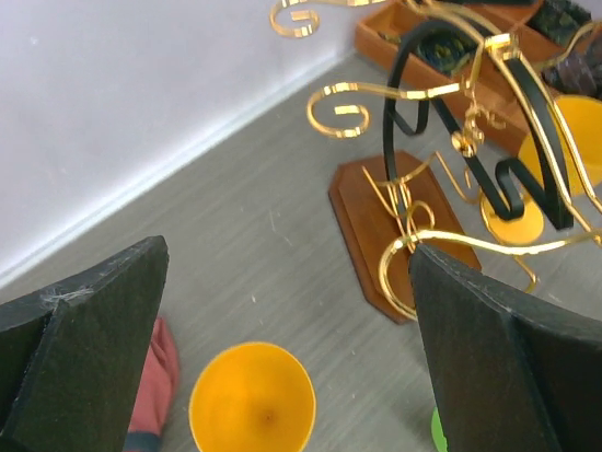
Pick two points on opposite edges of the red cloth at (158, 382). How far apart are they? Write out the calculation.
True size: about 9.6 cm
Endpoints: (147, 431), (170, 334)
Size in pixels = sqrt((170 - 147)^2 + (431 - 334)^2) = 100 px
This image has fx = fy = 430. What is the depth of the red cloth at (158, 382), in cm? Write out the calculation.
Depth = focal length * true size / size in pixels = 430 * 9.6 / 100 = 41.3 cm
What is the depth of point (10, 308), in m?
0.09
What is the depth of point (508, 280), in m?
0.49
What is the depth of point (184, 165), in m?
0.59
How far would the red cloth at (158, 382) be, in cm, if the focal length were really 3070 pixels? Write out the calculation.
Depth = focal length * true size / size in pixels = 3070 * 9.6 / 100 = 294.7 cm
